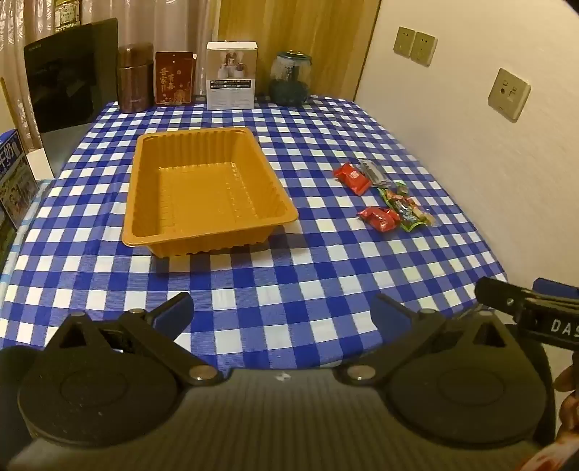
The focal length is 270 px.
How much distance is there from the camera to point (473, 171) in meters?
0.478

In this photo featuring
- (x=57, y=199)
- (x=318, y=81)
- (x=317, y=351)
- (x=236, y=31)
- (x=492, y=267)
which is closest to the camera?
(x=317, y=351)

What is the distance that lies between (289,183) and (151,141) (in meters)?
0.267

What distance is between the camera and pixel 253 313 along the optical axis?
0.985 ft

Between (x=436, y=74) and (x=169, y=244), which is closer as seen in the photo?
(x=169, y=244)

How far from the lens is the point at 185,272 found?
324 millimetres

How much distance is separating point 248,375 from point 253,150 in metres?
0.423

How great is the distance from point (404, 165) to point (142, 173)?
57.8cm

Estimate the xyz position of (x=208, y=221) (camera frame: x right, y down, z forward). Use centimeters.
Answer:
(-10.9, -1.2, 39.4)

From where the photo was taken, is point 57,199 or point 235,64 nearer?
point 57,199

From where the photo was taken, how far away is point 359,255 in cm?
38.5

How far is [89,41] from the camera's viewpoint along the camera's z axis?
535 millimetres

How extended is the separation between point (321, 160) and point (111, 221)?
1.389ft

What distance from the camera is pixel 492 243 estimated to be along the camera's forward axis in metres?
0.442

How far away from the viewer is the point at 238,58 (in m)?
0.589

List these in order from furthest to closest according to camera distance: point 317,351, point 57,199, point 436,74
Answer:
point 436,74 > point 57,199 > point 317,351

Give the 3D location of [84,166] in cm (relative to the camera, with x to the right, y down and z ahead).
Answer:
(-40.7, -12.9, 43.7)

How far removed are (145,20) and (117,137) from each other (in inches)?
46.41

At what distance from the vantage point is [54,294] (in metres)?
0.254

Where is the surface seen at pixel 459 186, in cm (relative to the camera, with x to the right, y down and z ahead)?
(40.9, -10.1, 52.3)

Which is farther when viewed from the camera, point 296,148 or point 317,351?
point 296,148

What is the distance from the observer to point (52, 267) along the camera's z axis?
279mm

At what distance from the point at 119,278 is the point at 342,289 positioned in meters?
0.289
